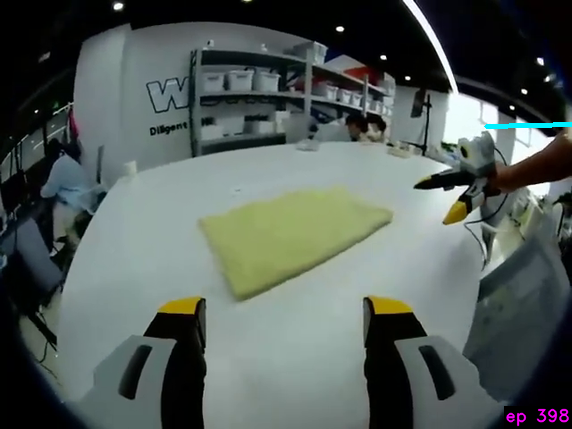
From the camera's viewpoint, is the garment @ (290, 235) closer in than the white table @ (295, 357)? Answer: No.
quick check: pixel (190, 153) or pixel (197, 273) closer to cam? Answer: Pixel (197, 273) is closer to the camera.
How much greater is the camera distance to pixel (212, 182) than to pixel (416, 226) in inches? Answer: Looks like 7.4 inches.
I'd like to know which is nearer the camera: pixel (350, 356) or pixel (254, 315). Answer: Pretty sure it's pixel (350, 356).
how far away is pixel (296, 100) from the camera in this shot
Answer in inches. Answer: The camera is 109.1 inches from pixel (296, 100).
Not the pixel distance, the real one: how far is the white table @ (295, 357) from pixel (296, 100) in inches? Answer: Roughly 130.7 inches.
